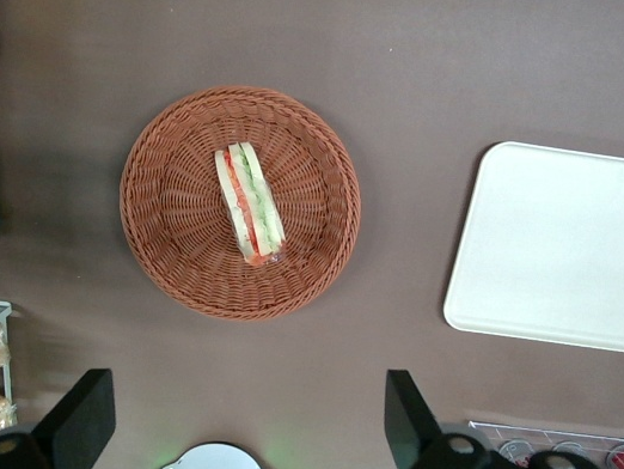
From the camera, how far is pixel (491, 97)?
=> Around 58.0cm.
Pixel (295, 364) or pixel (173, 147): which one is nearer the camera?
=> Pixel (173, 147) is closest.
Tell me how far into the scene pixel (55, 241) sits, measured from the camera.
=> Depth: 62.4cm.
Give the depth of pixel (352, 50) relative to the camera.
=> That's 56.0cm.
